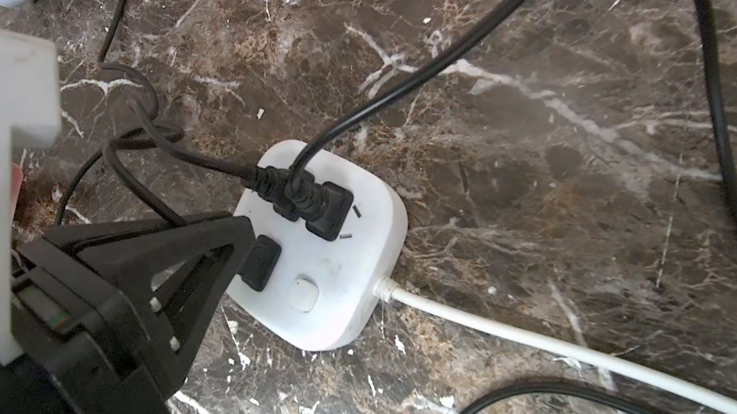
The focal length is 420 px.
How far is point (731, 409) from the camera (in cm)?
16.8
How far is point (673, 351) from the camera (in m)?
0.181
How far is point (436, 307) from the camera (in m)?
0.209
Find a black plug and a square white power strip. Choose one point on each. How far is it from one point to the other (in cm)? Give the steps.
Black plug: at (310, 201), depth ~ 20.9 cm
Square white power strip: at (314, 303), depth ~ 22.2 cm
Offset in the image plane ~ 4.9 cm
Depth offset = 22.2 - 20.9 = 1.3 cm
Total distance = sqrt(offset in the image plane**2 + depth offset**2) = sqrt(4.9**2 + 1.3**2) = 5.1 cm
